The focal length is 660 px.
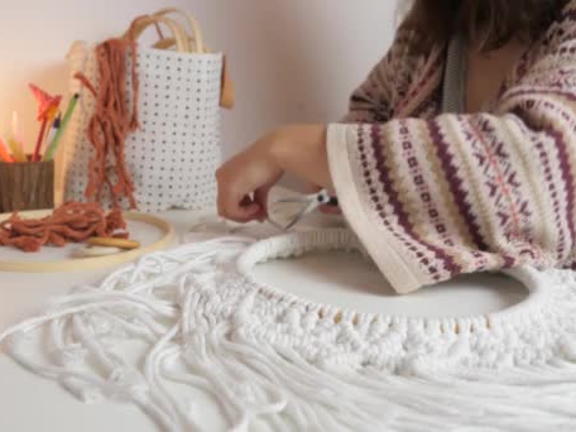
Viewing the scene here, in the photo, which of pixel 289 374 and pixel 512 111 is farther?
pixel 512 111

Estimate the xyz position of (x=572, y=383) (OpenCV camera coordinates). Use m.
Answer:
(0.16, 0.10, 0.38)

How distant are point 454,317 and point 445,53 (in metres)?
0.52

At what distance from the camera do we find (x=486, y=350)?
417 millimetres

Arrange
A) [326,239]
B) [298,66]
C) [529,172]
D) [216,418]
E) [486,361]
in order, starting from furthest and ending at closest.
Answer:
1. [298,66]
2. [326,239]
3. [529,172]
4. [486,361]
5. [216,418]

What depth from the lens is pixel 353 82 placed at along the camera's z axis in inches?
53.1

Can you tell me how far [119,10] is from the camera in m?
1.08

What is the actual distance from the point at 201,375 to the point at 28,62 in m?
0.82

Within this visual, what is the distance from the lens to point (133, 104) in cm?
90

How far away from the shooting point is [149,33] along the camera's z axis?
1.12 m

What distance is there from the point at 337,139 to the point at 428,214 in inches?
4.1

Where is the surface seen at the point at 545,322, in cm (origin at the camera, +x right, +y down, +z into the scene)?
(17, 7, 46)

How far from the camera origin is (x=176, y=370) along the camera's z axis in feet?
1.30

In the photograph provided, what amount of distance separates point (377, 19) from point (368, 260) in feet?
2.77

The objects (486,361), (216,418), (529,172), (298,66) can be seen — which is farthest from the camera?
(298,66)

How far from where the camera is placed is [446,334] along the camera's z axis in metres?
0.43

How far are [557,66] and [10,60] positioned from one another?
802 millimetres

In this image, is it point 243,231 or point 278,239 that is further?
point 243,231

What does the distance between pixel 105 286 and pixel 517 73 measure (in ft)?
1.65

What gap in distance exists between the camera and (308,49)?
1282 mm

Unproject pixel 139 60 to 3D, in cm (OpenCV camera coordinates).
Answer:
(-20, -21, 89)

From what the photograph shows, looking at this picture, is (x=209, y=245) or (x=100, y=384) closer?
(x=100, y=384)

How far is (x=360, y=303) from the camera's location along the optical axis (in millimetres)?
503
